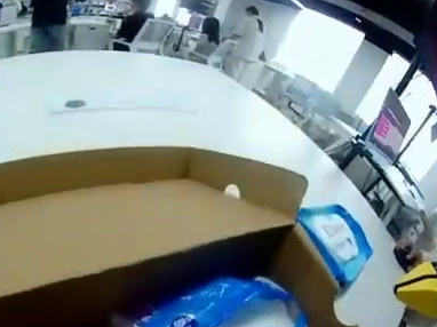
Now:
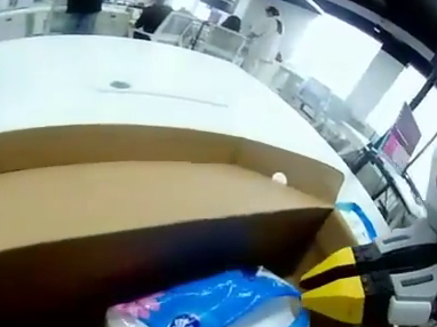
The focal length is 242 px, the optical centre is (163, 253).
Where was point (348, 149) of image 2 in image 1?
[337, 143]
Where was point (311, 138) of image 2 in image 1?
[291, 139]
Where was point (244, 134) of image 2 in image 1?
[210, 141]
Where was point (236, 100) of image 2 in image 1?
[206, 104]
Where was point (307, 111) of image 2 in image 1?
[294, 108]
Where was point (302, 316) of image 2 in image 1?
moved
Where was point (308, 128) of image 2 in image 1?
[290, 127]
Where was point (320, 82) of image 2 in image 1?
[306, 78]
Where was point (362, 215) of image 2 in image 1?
[347, 217]
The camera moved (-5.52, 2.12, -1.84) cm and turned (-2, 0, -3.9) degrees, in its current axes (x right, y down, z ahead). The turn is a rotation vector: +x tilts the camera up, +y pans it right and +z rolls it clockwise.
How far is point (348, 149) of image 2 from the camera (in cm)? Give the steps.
Match in image 1: (337, 143)
Lens distortion: too large to triangulate
Estimated depth ≈ 163.0 cm
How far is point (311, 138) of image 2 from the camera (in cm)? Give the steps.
Match in image 1: (291, 139)
Lens distortion: too large to triangulate
Estimated depth ≈ 56.5 cm
